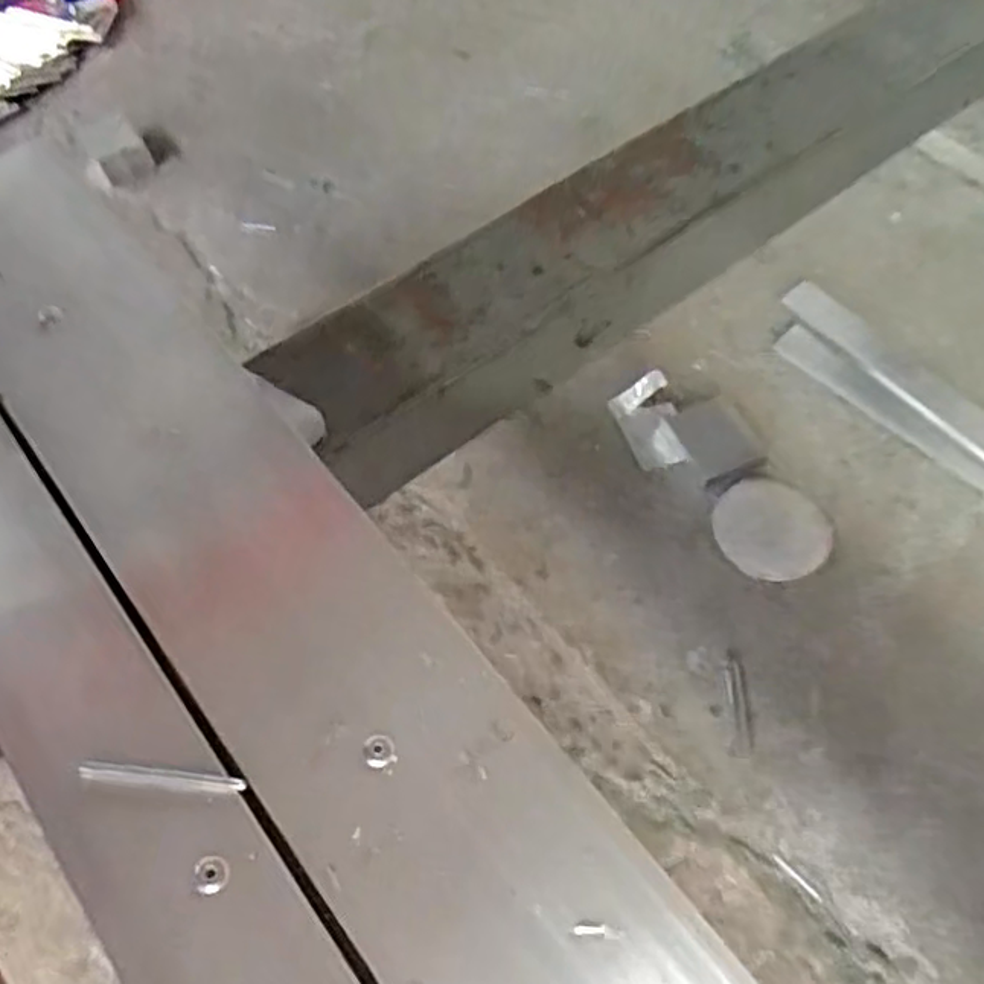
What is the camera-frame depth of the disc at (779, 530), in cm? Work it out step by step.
Edges: (711, 529), (834, 529)
Actual span across the view ~ 12.6 cm
Span in pixels = 834 - 711 = 123 px
Focal length ~ 890 px
Distance = focal length * actual span / span in pixels = 890 * 12.6 / 123 = 91.2 cm
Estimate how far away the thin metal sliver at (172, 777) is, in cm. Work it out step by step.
Edges: (76, 770), (246, 789)
Actual span across the view ~ 5.2 cm
Span in pixels = sqrt((246 - 76)**2 + (789 - 770)**2) = 171 px
Distance = focal length * actual span / span in pixels = 890 * 5.2 / 171 = 27.1 cm
